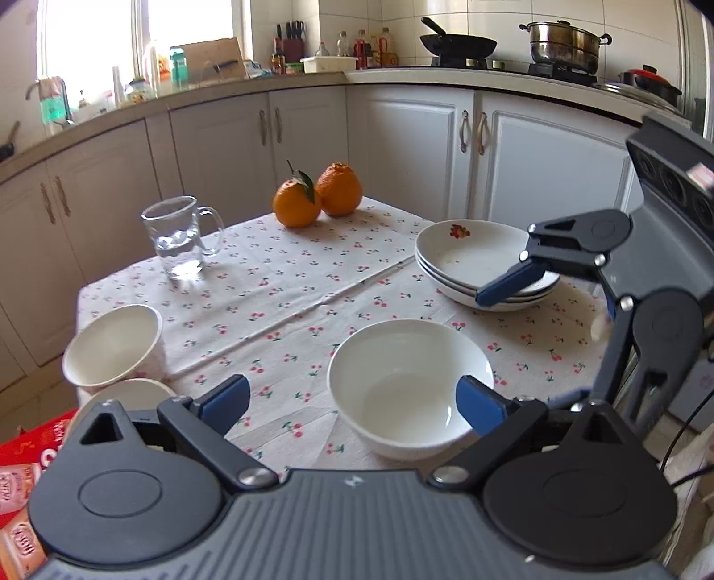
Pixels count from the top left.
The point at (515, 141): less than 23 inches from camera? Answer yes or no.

no

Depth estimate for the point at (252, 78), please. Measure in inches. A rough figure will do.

38 inches

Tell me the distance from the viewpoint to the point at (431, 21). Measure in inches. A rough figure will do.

31 inches

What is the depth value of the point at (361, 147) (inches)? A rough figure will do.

53 inches

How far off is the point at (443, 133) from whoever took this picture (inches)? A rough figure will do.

40 inches

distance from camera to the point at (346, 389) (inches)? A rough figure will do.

9 inches

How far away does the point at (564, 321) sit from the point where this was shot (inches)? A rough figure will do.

13 inches

